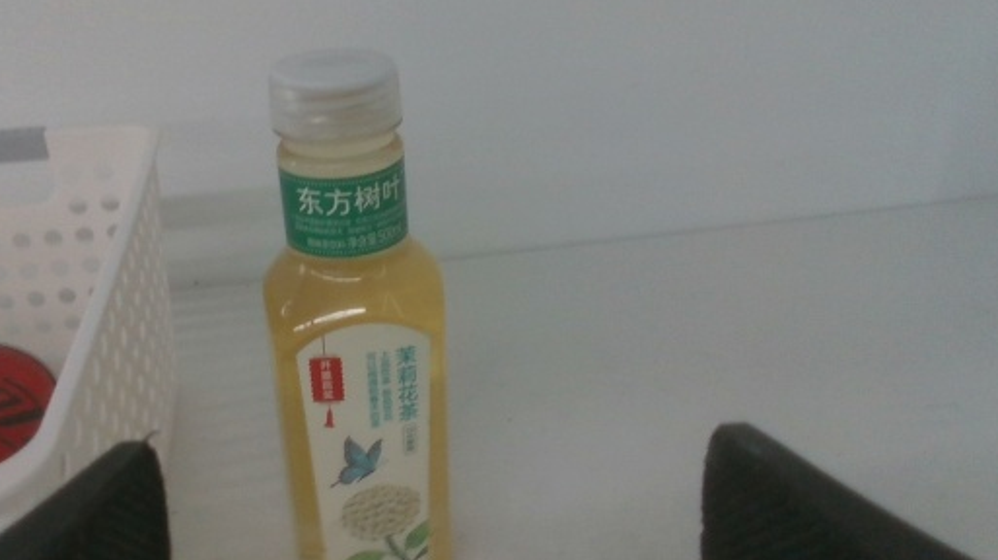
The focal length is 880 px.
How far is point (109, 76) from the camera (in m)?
0.503
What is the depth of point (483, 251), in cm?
59.6
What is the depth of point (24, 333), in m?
0.460
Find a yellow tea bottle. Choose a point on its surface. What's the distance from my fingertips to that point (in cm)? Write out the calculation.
Where the fingertips would meet: at (442, 488), depth ~ 11.9 cm
Yellow tea bottle: at (355, 282), depth ~ 27.7 cm
Ahead = object depth - fingertip depth = 27.7 - 11.9 = 15.8 cm
Right of the fingertips ~ -2.3 cm
Down from the fingertips ~ -2.7 cm
Total distance = sqrt(ahead**2 + right**2 + down**2) = sqrt(15.8**2 + (-2.3)**2 + (-2.7)**2) = 16.2 cm
